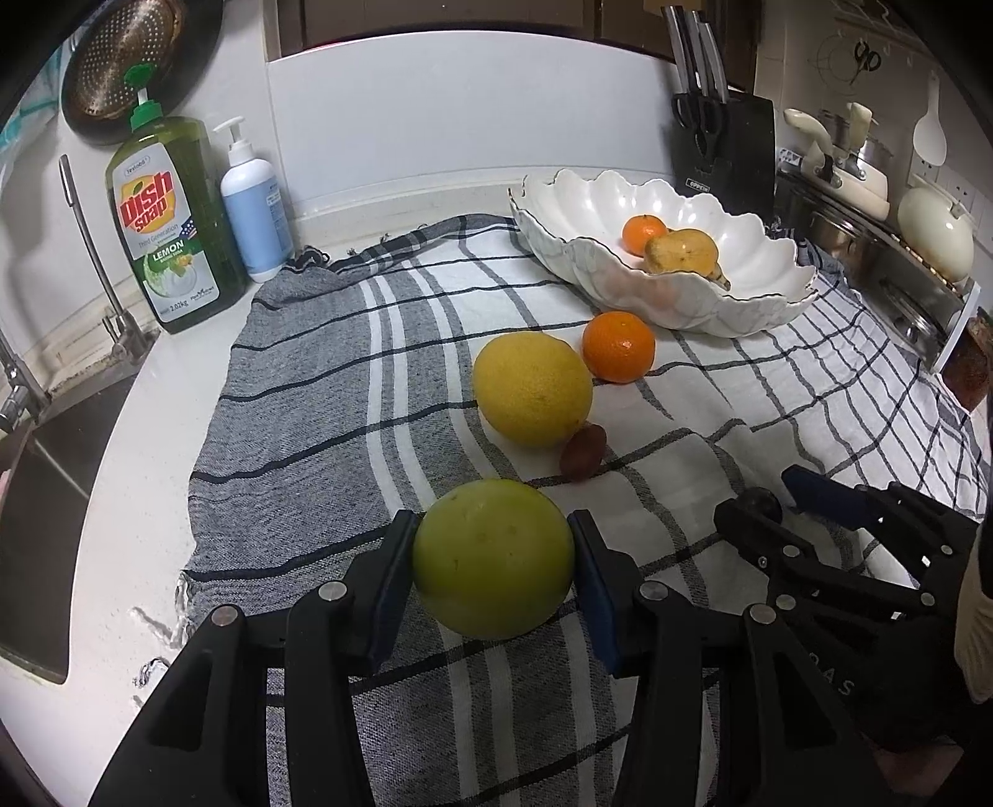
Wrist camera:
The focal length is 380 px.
A string stretched from the round green fruit @ (492, 559) to the scalloped white ceramic bowl @ (578, 249) would measure 20.0cm.
The width across the large yellow citrus @ (532, 388) works out to 5.7cm.
The checked grey-and-white cloth @ (298, 398) is at a depth of 22.0cm.
